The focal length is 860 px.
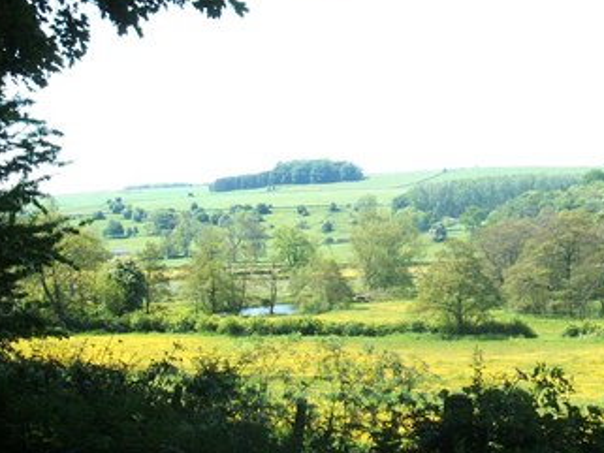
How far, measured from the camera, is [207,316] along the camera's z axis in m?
45.3

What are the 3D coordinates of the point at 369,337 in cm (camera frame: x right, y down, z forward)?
(338, 555, 4230)

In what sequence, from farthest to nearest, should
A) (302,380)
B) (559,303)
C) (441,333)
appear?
(559,303) → (441,333) → (302,380)

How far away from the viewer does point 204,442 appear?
7.23 metres

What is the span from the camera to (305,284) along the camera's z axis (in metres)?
64.9

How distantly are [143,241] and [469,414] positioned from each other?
74204 mm

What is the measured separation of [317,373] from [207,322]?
105 ft

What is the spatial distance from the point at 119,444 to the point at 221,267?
58334 millimetres

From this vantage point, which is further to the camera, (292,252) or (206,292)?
(292,252)

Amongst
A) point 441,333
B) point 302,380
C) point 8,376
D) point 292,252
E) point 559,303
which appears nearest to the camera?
point 302,380

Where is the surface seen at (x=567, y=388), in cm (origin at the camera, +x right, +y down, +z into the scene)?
(214, 130, 671)

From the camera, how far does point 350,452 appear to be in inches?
261

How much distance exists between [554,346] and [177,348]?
81.6 ft

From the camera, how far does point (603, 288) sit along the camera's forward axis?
169ft

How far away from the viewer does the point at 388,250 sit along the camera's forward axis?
71299 millimetres

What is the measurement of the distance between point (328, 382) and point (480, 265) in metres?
45.2

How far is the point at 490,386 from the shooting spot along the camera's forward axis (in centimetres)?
742

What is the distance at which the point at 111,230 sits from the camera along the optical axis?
78.0 meters

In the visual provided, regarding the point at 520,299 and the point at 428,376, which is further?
the point at 520,299

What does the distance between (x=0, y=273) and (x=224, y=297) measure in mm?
46765

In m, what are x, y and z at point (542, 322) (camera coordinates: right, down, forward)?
(13.07, 5.20, 45.56)

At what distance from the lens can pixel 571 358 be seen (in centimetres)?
2702

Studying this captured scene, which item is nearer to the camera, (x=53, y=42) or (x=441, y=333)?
(x=53, y=42)
